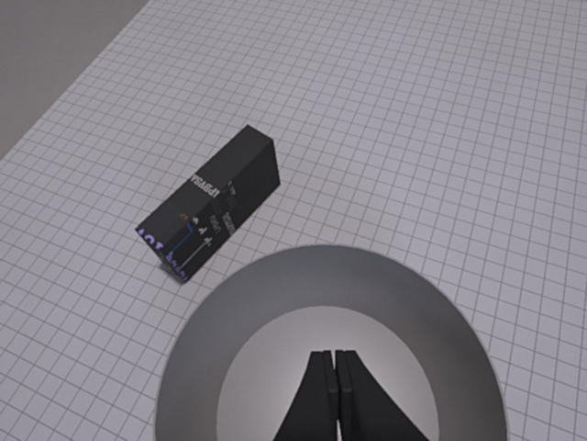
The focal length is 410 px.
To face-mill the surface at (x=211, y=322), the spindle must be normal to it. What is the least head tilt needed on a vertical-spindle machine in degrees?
85°.
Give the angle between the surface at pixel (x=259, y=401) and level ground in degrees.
0°.
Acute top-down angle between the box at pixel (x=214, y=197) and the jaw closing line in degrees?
50°.
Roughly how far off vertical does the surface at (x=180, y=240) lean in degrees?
0°.
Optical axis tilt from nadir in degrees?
30°.
